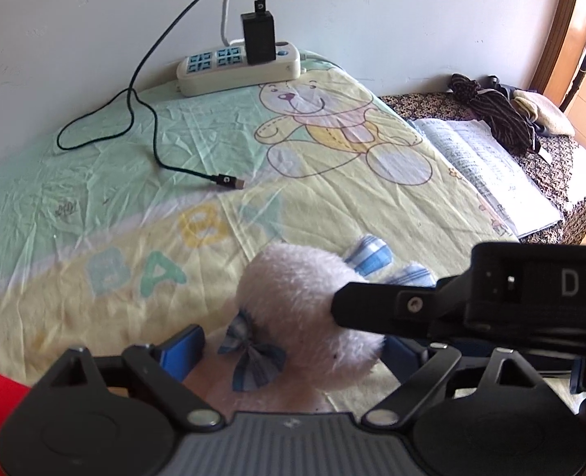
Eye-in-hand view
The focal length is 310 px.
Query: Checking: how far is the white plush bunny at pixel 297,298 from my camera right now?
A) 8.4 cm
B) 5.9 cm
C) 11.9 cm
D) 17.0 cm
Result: C
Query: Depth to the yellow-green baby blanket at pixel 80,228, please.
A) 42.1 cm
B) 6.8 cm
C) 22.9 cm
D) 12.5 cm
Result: C
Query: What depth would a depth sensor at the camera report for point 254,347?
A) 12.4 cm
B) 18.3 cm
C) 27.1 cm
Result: A
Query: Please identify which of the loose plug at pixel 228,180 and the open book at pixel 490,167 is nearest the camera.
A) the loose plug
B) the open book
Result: A
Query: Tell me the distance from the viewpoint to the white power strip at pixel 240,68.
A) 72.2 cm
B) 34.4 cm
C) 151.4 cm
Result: B
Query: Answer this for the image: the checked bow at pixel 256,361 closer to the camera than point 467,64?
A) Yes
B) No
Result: A
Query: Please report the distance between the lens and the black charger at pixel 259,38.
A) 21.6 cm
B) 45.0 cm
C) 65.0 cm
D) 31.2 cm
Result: D
